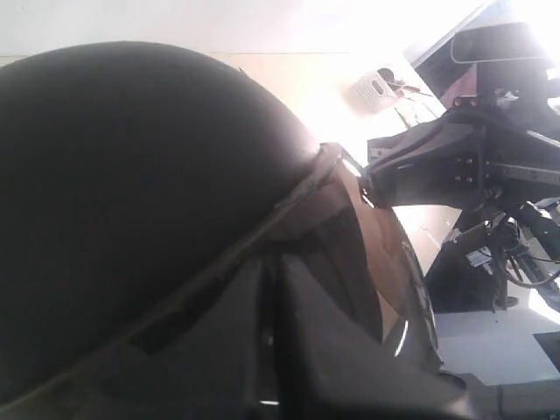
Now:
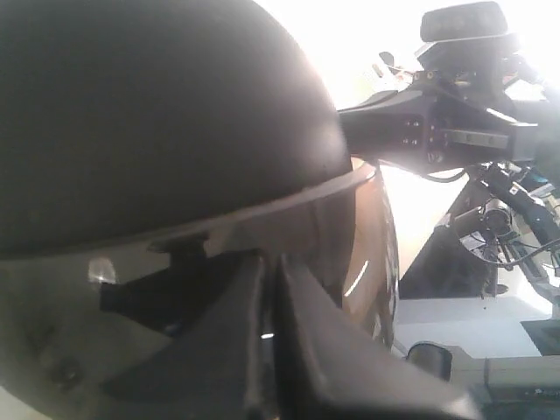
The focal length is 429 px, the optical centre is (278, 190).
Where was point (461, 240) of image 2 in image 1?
[469, 255]
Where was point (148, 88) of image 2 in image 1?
[177, 217]
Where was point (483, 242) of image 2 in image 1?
[490, 257]
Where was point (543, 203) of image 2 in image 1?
[550, 215]
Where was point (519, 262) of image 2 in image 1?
[529, 276]
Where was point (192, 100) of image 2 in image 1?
[219, 223]
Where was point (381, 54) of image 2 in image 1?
[379, 71]
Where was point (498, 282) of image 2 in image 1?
[508, 294]
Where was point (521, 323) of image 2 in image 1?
[534, 335]
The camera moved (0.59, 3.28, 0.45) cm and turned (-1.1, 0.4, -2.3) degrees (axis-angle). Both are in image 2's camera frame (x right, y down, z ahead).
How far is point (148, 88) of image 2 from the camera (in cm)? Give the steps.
In image 1: (177, 217)
Lens distortion: small
With the camera's turn undone = (177, 217) rotated by (1.1, -0.4, 2.3) degrees = (173, 205)
Disparity in y = 205 - 88 = 117 px
Pixels from centre = 205 - 190 = 15 px
Depth = (focal length × move down - pixels from centre × move ahead) / disparity = (429 × 3.28 - 15 × 0.45) / 117 = (1407.12 - 6.75) / 117 = 1400.37 / 117 = 12.0 cm
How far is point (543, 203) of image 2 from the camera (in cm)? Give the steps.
In image 1: (550, 215)
Lens distortion: small
With the camera's turn undone = (550, 215) rotated by (1.1, -0.4, 2.3) degrees = (544, 217)
Disparity in y = 217 - 203 = 14 px
Pixels from centre = 217 - 190 = 27 px
Depth = (focal length × move down - pixels from centre × move ahead) / disparity = (429 × 3.28 - 27 × 0.45) / 14 = (1407.12 - 12.15) / 14 = 1394.97 / 14 = 99.6 cm
